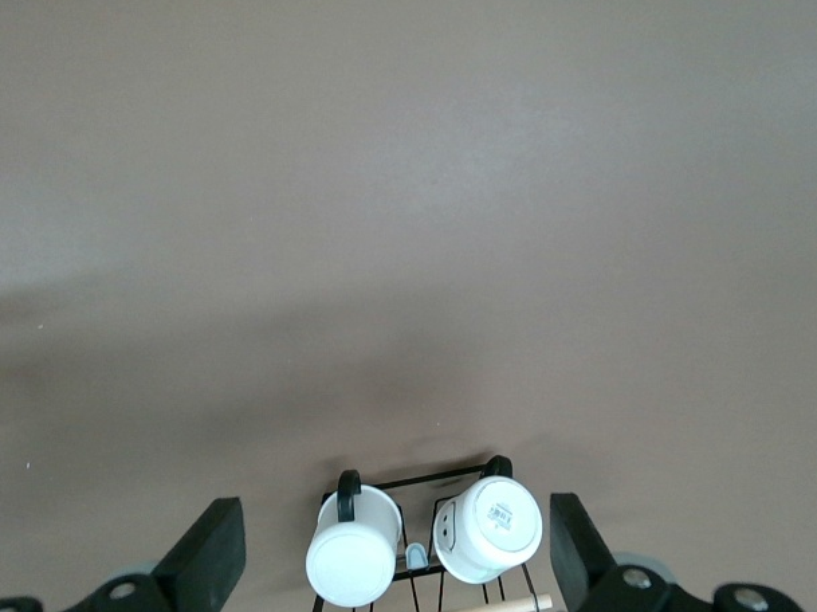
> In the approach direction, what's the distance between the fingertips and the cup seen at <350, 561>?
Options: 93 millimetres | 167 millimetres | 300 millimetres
300 millimetres
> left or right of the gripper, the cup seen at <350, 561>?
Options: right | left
left
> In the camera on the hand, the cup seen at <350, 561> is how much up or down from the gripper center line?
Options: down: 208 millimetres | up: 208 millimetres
down: 208 millimetres
